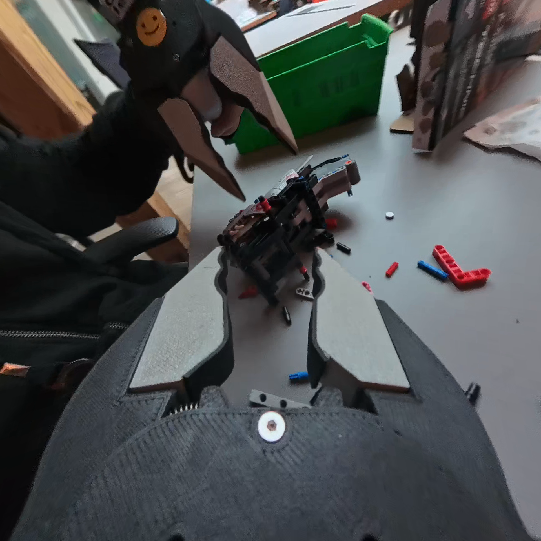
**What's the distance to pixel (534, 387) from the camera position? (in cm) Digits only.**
13.2

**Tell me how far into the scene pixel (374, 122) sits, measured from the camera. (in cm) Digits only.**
38.1

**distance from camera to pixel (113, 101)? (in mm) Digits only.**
275

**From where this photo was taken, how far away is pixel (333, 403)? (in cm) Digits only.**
5.7

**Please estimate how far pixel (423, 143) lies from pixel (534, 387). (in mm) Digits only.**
279

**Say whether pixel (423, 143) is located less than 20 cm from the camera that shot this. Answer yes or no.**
No

